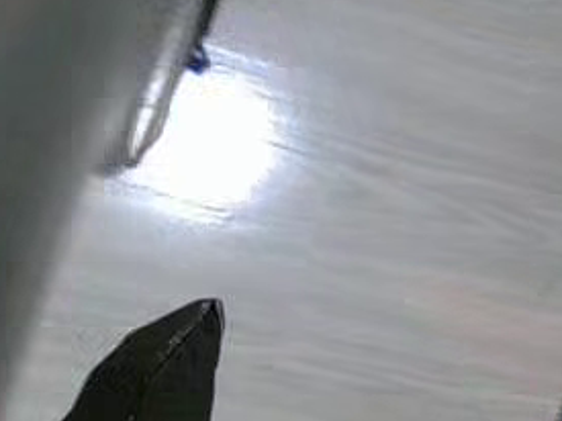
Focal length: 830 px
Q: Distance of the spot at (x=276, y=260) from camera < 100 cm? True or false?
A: true
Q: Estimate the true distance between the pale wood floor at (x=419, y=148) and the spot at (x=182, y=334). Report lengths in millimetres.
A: around 522 mm
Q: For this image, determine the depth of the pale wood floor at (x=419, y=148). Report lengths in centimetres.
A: around 60.5 cm
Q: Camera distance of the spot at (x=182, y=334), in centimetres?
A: around 10.0 cm
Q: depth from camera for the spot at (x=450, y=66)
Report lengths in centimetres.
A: around 59.0 cm
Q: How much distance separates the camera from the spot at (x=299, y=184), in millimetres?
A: around 608 mm
